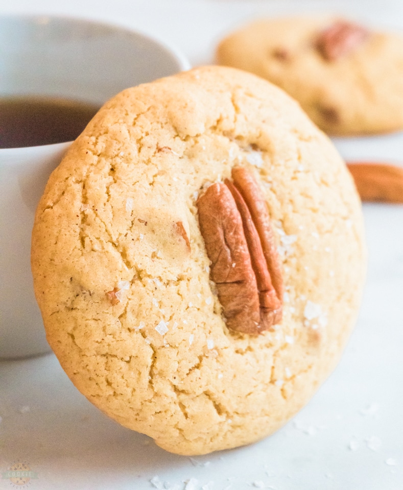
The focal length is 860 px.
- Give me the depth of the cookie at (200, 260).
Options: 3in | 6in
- 6in
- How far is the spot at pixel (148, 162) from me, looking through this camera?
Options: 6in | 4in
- 6in
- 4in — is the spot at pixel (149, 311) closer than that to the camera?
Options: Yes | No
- No
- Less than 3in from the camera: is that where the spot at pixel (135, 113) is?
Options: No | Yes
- No
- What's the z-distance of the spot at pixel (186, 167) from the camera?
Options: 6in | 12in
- 6in
